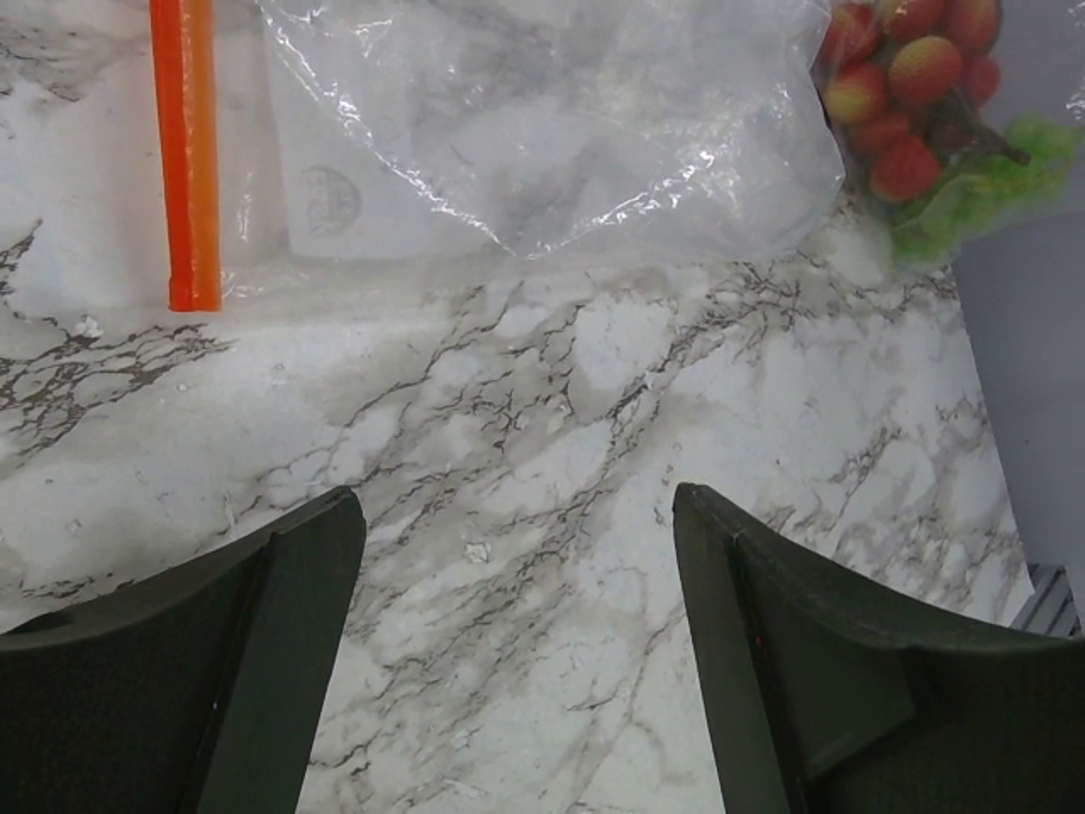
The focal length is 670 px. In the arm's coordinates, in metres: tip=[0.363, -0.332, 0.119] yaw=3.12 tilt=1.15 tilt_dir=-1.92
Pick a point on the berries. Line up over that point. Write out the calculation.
Berries: pixel (926, 70)
Where the gripper would land: (352, 509)
Gap right in the image: about 0.315 m
Gap up in the image: about 0.266 m
Image right, in the arm's axes = (cos(yaw), sin(yaw)) = (cos(3.12), sin(3.12)) = (-1.000, 0.022)
Image up, in the arm's axes = (-sin(yaw), cos(yaw)) = (-0.022, -1.000)
Move = gap right * image right + gap up * image up = 0.315 * (-1.000, 0.022) + 0.266 * (-0.022, -1.000) = (-0.321, -0.259) m
Goal = tip + move = (0.363, -0.332) + (-0.321, -0.259) = (0.042, -0.591) m
Distance to move = sqrt((-0.321)^2 + (-0.259)^2) = 0.412 m
Lined up before moving (within 0.02 m)? 0.412 >= 0.02, so no
